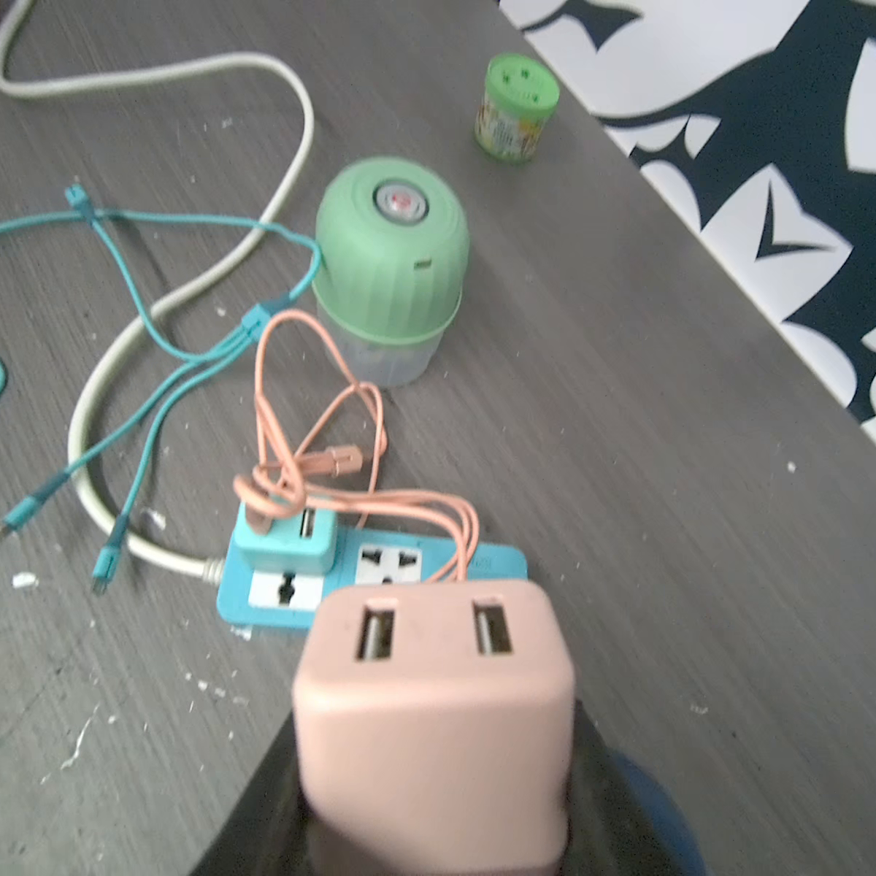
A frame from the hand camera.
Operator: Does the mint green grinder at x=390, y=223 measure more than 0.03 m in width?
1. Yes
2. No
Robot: 1
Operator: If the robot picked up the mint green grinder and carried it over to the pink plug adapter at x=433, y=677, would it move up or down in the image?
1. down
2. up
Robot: 1
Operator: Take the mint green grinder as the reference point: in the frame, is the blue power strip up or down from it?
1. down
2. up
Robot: 1
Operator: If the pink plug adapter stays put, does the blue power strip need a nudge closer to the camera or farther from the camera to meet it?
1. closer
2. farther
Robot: 1
